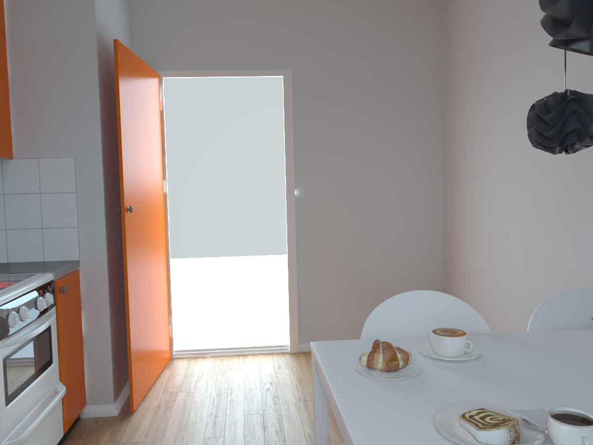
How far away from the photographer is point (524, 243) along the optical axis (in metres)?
2.73

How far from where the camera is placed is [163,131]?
362cm

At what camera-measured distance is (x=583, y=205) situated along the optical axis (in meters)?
2.25

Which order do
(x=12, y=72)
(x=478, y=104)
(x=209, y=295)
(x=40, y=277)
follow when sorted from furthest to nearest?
(x=209, y=295) → (x=478, y=104) → (x=12, y=72) → (x=40, y=277)

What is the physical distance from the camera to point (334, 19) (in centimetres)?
369

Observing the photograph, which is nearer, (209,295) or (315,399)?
(315,399)

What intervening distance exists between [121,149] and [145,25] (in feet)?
4.31

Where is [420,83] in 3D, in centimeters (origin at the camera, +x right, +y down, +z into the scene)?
(102, -98, 376)

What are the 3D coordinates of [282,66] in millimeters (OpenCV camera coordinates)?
(12, -1080, 3685)

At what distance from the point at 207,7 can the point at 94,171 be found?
1.59m

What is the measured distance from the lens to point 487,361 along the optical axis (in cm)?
132

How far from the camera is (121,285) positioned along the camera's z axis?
3.07 metres

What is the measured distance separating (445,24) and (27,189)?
9.80 ft

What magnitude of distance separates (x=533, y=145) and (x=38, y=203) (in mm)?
2402

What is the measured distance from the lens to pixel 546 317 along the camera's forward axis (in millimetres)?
1688

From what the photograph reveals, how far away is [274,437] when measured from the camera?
253 centimetres

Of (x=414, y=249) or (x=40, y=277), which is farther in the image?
(x=414, y=249)

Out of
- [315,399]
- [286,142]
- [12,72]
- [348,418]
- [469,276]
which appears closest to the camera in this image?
[348,418]

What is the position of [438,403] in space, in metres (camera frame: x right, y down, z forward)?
(0.33, 0.39, 1.08)

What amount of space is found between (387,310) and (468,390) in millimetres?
626

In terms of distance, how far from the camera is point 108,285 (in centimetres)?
279

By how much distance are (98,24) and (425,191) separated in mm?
2459

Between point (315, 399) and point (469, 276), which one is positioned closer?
point (315, 399)
